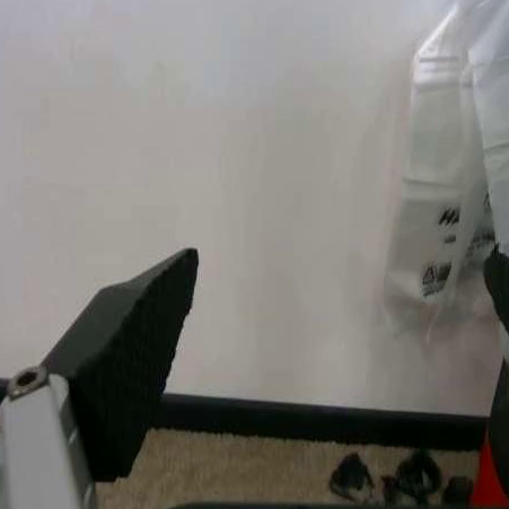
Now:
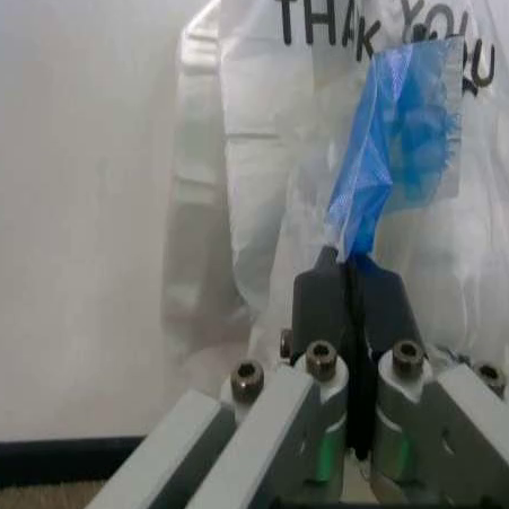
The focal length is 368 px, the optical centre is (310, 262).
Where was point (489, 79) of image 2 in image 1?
out of view
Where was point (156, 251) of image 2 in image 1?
[379, 243]
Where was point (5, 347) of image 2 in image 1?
[265, 321]
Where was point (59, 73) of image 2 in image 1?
[320, 108]
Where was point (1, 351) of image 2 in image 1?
[262, 324]
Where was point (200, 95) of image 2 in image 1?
[430, 108]
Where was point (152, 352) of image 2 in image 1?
[368, 331]
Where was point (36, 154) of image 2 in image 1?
[299, 171]
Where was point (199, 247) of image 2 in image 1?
[422, 238]
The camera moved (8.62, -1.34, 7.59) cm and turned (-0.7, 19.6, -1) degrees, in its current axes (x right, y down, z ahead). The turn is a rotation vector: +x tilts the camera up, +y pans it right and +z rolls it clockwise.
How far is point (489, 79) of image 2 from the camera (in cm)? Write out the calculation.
Same point in image 1: out of view, so can't triangulate
Depth ≈ 32.2 cm
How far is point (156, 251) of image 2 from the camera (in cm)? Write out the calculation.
Same point in image 1: (379, 243)
Lens distortion: small
Without the rotation = (379, 243) rotated by (0.7, -19.6, 1) degrees = (252, 239)
Disparity in x = 252 − 156 = 96 px
Pixels from centre = 252 − 310 = -58 px
Depth = (focal length × move right − pixels from centre × move ahead) ÷ disparity = (368 × 8.62 − (-58) × 7.59) ÷ 96 = (3172.16 − (-440.22)) ÷ 96 = 3612.38 ÷ 96 = 37.6 cm
